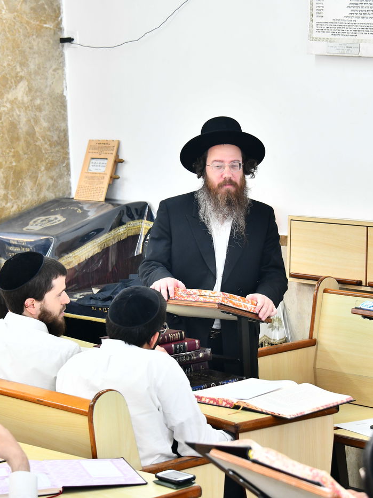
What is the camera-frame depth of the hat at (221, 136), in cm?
587.0
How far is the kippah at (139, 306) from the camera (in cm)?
430.0
